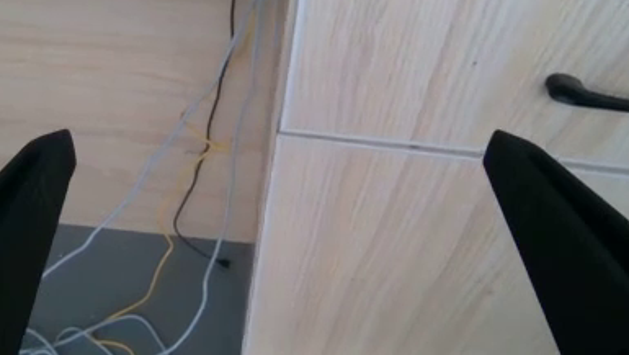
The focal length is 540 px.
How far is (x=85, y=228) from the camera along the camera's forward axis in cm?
131.9

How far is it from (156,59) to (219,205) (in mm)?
402

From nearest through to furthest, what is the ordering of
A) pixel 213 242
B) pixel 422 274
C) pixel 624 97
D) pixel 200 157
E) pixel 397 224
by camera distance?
pixel 624 97 → pixel 397 224 → pixel 422 274 → pixel 200 157 → pixel 213 242

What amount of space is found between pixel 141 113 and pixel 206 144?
14.6 centimetres

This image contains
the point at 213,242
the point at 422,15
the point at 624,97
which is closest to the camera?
the point at 422,15

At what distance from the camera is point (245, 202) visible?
1246 millimetres

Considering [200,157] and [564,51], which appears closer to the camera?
[564,51]

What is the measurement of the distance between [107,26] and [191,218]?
52.2 centimetres

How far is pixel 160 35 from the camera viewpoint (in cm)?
93.5

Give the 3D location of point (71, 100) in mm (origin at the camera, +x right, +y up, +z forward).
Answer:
(-482, 151, 1046)

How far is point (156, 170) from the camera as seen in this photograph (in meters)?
1.18

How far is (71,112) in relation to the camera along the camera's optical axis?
1064 mm

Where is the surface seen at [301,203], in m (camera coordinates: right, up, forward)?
(-0.011, -0.022, 0.448)

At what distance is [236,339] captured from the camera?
47.14 inches

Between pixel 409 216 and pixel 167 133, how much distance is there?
75.1 centimetres

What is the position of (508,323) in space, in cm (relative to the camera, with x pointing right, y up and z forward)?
(19.0, -14.5, 57.8)

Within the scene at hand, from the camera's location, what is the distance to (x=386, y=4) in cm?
31.8

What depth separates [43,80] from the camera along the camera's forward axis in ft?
3.31

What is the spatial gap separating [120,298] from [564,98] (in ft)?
3.59

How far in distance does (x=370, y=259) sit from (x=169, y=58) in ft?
2.06

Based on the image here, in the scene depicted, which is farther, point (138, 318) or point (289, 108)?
point (138, 318)

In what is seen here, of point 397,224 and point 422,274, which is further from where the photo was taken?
point 422,274

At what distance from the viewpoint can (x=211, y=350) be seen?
46.31 inches
